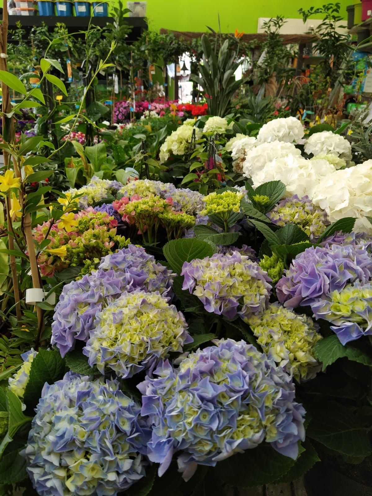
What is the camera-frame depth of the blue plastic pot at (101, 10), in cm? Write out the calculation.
Opposite edges: (92, 9), (108, 9)
Physical size across the view ≈ 22.1 cm
Apparent size = 108 − 92 = 16 px
Focal length ≈ 380 px
Distance = focal length × physical size ÷ apparent size = 380 × 22.1 ÷ 16 = 524.9 cm
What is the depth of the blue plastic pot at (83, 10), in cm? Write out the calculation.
Opposite edges: (74, 9), (90, 9)
Physical size across the view ≈ 22.7 cm
Apparent size = 90 − 74 = 16 px
Distance = focal length × physical size ÷ apparent size = 380 × 22.7 ÷ 16 = 539.1 cm
